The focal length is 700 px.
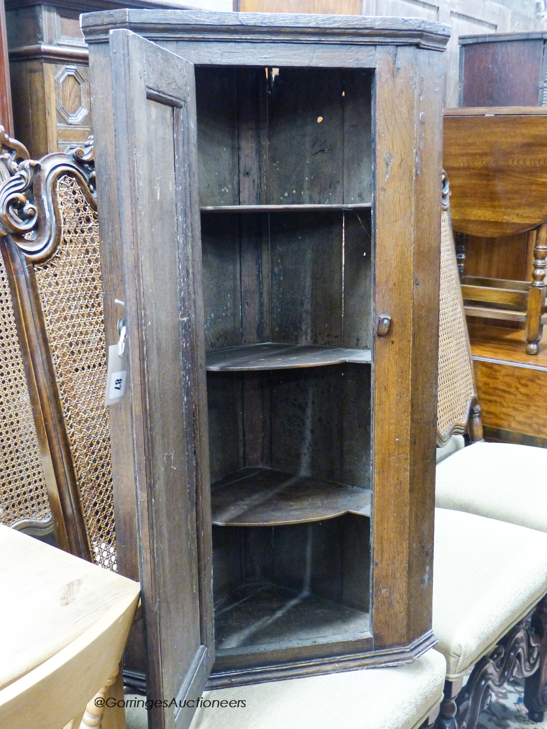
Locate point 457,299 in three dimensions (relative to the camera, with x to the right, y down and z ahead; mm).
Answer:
(651, -229, 2492)

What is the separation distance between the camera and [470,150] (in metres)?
2.90

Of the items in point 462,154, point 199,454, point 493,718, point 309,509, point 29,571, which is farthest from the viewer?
point 462,154

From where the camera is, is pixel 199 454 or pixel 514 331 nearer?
pixel 199 454

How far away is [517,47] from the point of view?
10.2 ft

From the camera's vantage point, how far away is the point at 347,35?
1156 mm

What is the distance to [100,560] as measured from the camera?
1.42 metres

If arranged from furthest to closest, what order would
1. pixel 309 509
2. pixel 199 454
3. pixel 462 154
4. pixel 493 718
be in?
pixel 462 154
pixel 493 718
pixel 309 509
pixel 199 454

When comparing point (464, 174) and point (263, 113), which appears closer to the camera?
point (263, 113)

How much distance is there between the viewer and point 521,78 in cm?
311

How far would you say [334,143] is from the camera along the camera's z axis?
1.47m

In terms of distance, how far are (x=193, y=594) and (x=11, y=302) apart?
2.01 ft

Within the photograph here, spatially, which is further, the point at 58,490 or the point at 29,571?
the point at 58,490

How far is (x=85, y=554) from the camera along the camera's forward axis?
54.0 inches

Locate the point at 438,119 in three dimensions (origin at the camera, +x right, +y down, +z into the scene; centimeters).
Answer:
(29, -44, 125)

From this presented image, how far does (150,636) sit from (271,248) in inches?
36.7

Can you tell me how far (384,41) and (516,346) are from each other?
2.02 metres

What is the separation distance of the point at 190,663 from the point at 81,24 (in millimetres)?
990

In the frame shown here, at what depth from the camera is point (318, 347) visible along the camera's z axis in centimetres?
154

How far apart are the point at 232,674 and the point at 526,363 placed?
1841mm

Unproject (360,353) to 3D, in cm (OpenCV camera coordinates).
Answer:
(18, -2, 143)

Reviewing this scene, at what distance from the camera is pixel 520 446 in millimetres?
2428

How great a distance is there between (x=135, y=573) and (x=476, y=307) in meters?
2.48
